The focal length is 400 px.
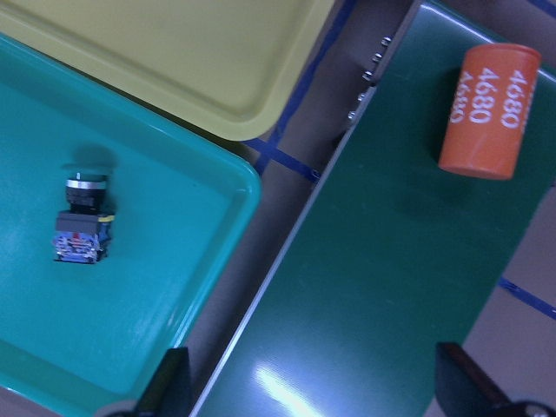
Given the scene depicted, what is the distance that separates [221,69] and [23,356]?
29.6 centimetres

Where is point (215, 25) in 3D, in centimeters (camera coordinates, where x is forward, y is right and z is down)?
(34.3, -5.5, -15.5)

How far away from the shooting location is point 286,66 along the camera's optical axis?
0.320m

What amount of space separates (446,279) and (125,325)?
0.264 meters

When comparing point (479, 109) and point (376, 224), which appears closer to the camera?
point (479, 109)

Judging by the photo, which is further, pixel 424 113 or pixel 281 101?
pixel 281 101

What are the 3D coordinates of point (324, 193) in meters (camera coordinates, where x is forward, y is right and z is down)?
(0.284, 0.031, -0.011)

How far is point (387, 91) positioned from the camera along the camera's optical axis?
0.284 m

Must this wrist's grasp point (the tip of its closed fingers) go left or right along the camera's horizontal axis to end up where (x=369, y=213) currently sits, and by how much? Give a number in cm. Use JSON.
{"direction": "right", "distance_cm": 5.2}

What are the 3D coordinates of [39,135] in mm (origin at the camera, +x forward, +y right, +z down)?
(337, -201, -62)

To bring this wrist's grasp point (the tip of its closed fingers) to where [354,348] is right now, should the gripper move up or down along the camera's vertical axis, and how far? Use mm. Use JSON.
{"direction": "down", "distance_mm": 43}

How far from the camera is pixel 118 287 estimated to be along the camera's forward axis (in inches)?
13.68

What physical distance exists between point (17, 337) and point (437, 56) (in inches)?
15.88

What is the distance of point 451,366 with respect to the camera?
5.15 inches

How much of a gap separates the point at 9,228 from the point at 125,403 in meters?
0.178

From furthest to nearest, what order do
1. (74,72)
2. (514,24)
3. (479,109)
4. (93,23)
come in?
(514,24) > (93,23) > (74,72) > (479,109)

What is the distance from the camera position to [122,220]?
1.134 feet

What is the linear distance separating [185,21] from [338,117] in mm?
153

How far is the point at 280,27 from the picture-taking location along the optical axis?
0.346 metres

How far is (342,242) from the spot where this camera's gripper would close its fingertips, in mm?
135

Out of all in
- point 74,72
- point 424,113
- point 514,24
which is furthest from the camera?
point 514,24

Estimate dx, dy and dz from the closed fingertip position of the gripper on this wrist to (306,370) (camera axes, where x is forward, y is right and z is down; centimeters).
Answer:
(12.9, 0.7, 5.8)

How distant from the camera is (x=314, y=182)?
355 mm

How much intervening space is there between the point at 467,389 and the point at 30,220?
349mm

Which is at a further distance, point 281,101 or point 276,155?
point 276,155

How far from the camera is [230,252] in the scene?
0.329 metres

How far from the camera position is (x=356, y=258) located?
0.945 feet
